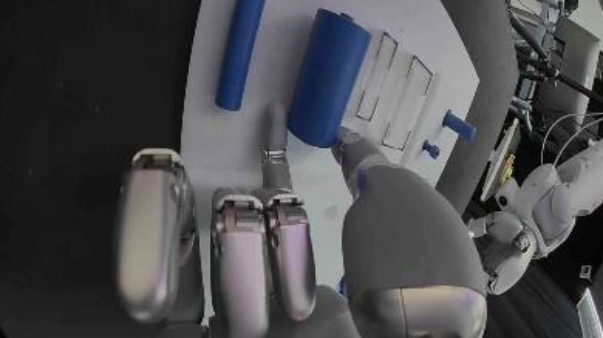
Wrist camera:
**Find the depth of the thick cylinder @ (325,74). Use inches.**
4.2 inches

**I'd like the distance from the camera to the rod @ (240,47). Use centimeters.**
9.0 centimeters

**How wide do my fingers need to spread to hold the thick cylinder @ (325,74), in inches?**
1.2 inches

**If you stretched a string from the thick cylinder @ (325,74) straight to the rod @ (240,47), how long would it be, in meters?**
0.045 meters

